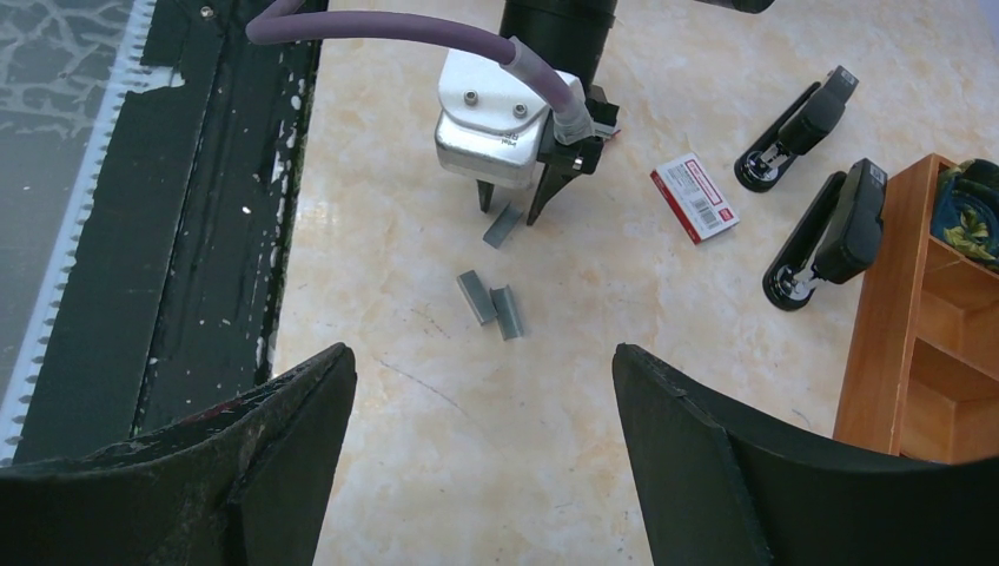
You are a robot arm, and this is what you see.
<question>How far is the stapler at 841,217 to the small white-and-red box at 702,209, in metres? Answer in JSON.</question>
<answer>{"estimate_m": 0.094}</answer>
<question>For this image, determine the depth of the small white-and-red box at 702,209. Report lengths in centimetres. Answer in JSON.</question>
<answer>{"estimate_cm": 39.3}</answer>
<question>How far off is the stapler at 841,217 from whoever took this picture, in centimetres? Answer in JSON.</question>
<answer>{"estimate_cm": 36.1}</answer>
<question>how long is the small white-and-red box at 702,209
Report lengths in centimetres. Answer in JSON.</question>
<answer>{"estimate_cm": 6.8}</answer>
